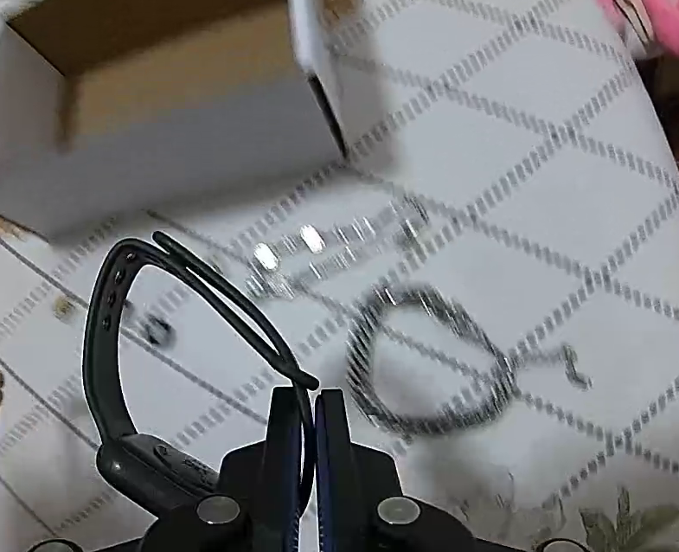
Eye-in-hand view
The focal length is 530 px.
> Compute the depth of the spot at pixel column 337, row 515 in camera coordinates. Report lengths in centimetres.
8
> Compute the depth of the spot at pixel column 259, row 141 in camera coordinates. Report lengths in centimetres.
22
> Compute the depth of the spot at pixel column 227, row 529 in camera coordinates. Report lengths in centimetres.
7
